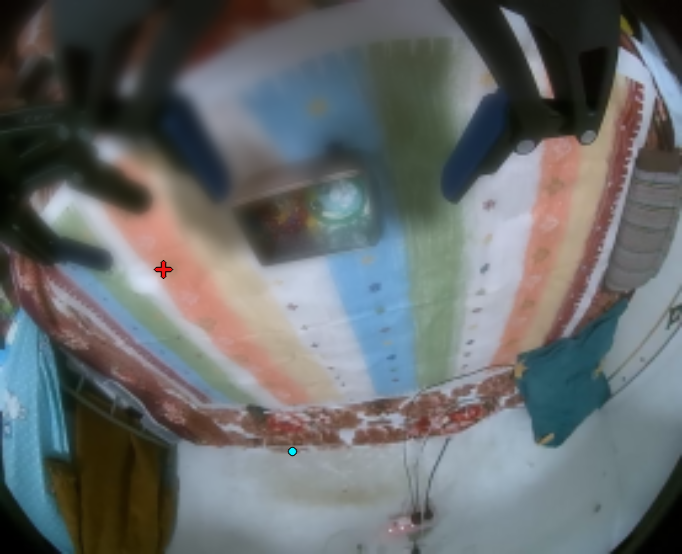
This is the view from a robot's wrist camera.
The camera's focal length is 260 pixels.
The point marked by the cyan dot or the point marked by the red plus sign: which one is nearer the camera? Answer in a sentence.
The point marked by the red plus sign is in front.
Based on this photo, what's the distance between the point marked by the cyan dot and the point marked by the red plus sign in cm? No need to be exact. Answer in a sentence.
They're about 95 cm apart.
